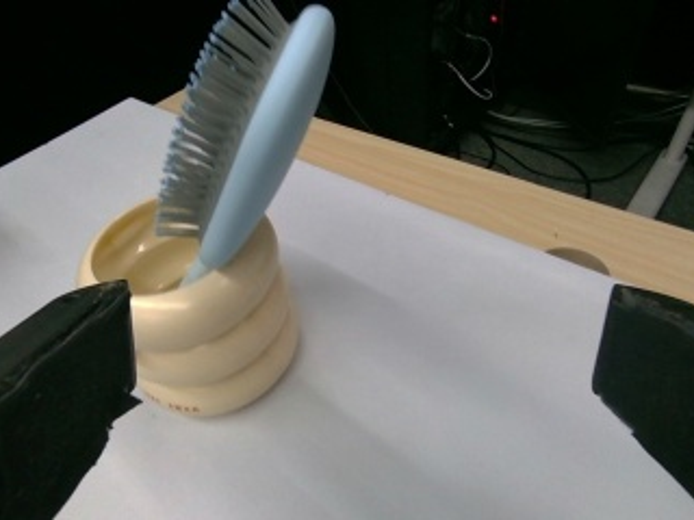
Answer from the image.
How far into the scene is the spot at pixel 447,187, counting from the camera? (Unit: centimeters) A rough figure will do. Answer: 43
Determine whether the spot at pixel 322,113 is positioned farther from the camera than the spot at pixel 74,451. True or false? Answer: True.
Guess how far the spot at pixel 254,443 is from the lens. (Unit: centimeters) A rough figure will do. Answer: 25
Tell me the distance from the viewpoint to the spot at pixel 144,404. (Unit: centimeters) A rough figure will do. Answer: 28
